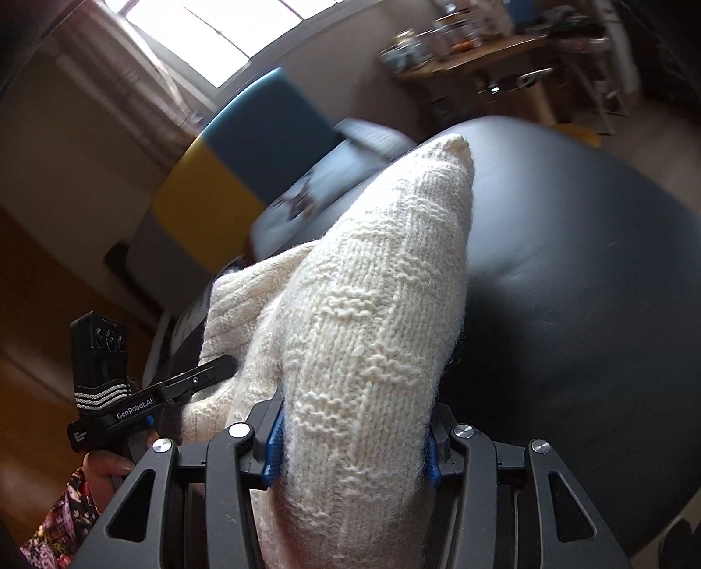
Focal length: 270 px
front-most of point [457, 451], point [175, 240]: point [457, 451]
depth of point [507, 339] (centimeters): 17.3
point [187, 122] depth value (centimeters): 76.2
point [359, 506]–point [187, 122] distance (centimeters): 125.3
point [359, 506] observed depth (centimeters): 6.5
which farther point [152, 147] or point [506, 270]: point [152, 147]
